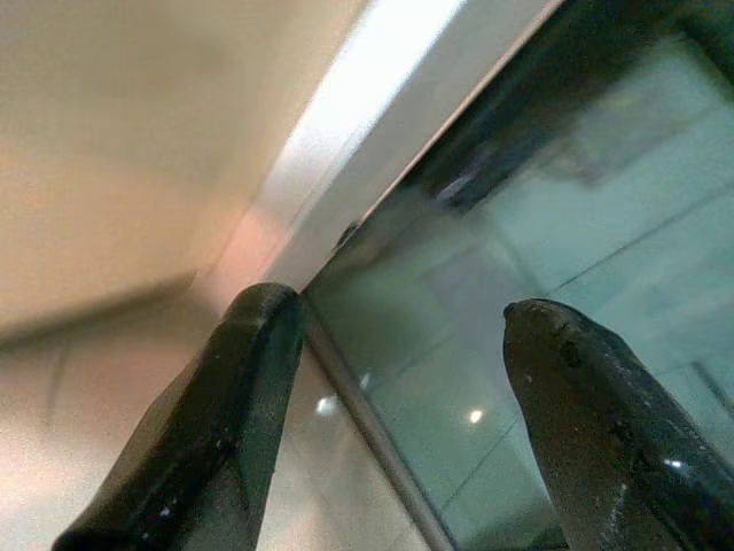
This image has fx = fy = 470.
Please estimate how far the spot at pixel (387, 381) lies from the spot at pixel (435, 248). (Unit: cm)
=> 32 cm.
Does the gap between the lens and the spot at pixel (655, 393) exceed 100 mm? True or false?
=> False.
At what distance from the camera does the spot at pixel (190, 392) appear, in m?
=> 0.06 m.
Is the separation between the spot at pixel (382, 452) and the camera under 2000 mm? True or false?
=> True.
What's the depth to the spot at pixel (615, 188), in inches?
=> 40 in.
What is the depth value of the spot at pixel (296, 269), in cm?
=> 84 cm.
